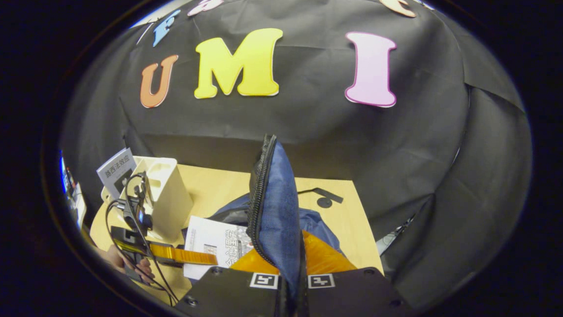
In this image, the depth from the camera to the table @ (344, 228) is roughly 0.456 m.
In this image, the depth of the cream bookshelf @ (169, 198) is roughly 0.369 m.
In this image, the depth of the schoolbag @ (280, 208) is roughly 0.101 m.
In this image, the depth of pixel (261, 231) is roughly 0.090 m.
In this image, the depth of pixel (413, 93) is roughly 0.408 m.
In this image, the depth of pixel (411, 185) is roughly 0.596 m.
